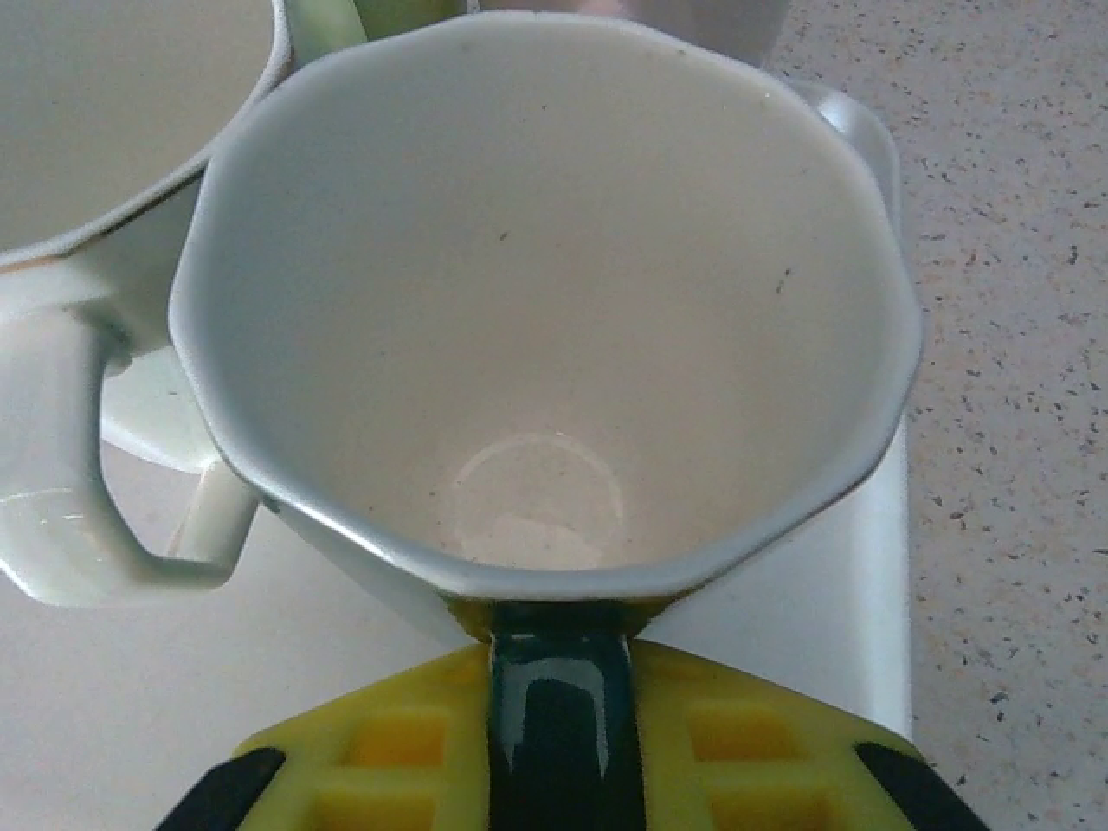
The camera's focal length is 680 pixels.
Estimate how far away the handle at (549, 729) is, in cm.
6.5
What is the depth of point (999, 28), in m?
0.259
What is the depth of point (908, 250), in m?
0.218
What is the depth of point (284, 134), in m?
0.084
